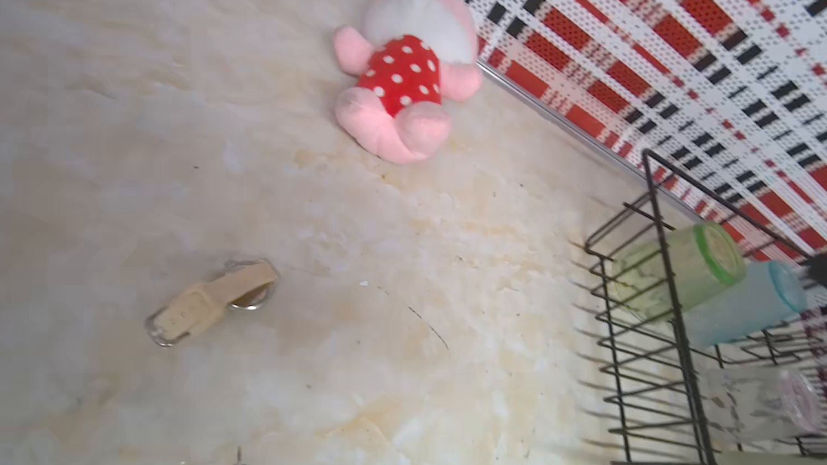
will need to grip the beige strap at column 210, row 304, how wide is it
[mm]
23
I want to know how far the beige strap at column 210, row 304 is from the camera. [mm]
212
